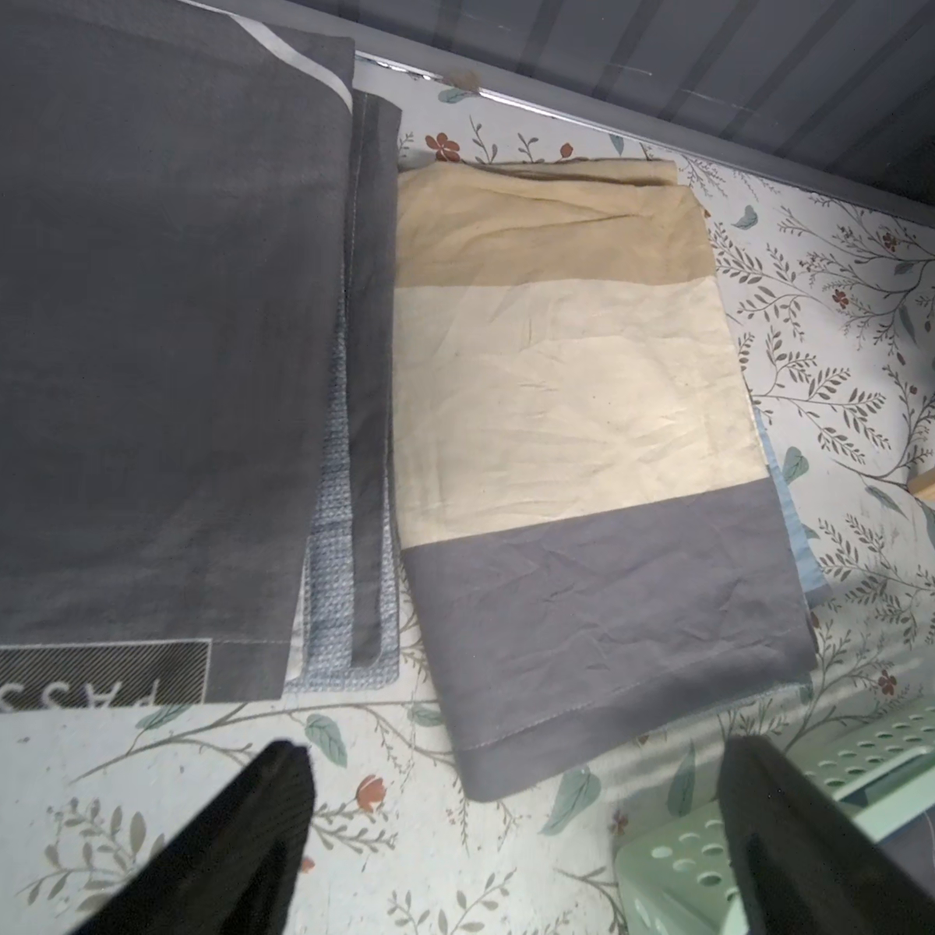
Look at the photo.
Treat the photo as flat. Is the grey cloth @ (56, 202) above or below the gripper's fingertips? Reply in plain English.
The grey cloth @ (56, 202) appears above the gripper's fingertips in the photo.

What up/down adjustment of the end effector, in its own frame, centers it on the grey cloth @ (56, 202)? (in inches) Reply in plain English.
The gripper's vertical error to the grey cloth @ (56, 202), expressed in its own frame, is 3.2 in up.

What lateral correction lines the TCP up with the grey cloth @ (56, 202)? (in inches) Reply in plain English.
The arm's lateral step to align the jaws with the grey cloth @ (56, 202) is 6.6 in left.

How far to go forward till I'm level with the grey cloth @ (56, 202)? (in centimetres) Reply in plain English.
The axial distance from the jaws to the grey cloth @ (56, 202) is 15.1 cm.

